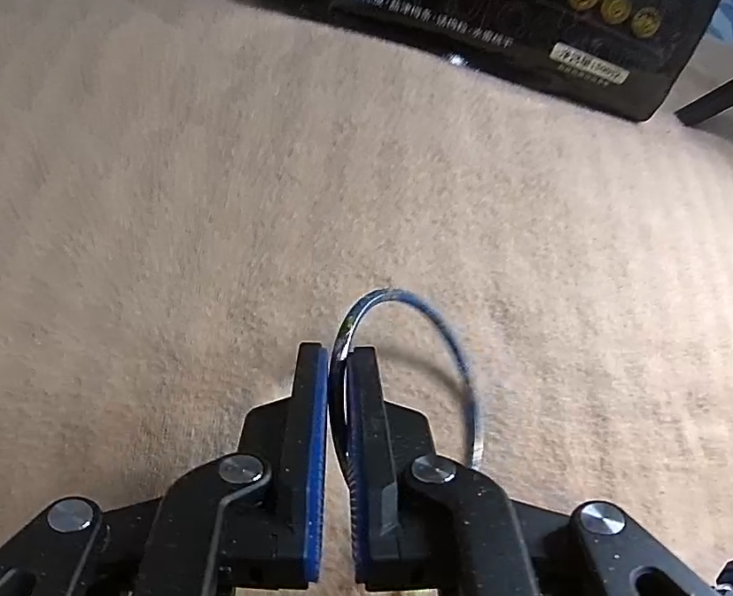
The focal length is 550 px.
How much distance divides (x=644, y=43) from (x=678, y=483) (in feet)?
0.691

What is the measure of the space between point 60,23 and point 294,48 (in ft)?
0.358

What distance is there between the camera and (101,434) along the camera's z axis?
0.139 meters

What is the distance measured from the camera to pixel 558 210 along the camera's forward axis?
0.225 m

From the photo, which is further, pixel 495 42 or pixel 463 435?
pixel 495 42

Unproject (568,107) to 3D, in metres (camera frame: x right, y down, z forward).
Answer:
(0.107, -0.096, 0.260)

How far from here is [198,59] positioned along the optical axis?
20.5 centimetres

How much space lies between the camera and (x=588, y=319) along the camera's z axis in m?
0.204

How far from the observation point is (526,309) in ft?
0.650

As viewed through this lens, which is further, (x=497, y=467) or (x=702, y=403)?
(x=702, y=403)

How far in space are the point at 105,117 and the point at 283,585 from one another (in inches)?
6.94

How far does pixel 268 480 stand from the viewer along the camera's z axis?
0.265ft

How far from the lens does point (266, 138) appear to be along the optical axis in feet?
0.647

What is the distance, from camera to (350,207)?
19.5 cm

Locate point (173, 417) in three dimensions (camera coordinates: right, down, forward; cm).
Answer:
(-5.5, 3.5, 14.8)

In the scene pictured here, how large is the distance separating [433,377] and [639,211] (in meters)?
0.144

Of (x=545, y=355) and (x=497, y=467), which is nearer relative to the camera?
(x=497, y=467)
